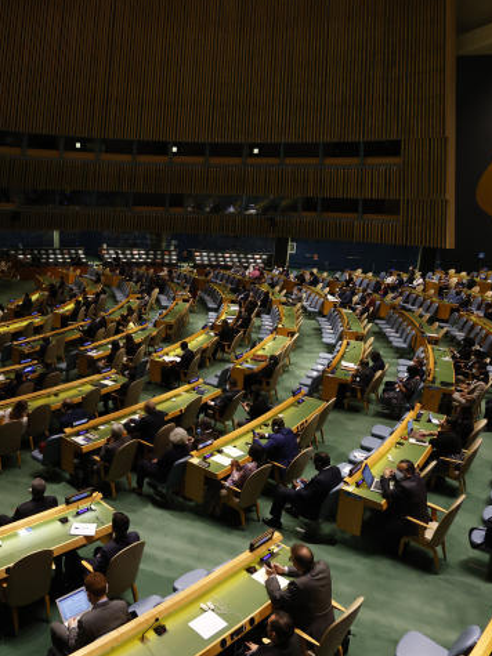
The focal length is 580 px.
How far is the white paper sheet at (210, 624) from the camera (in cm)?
424.2
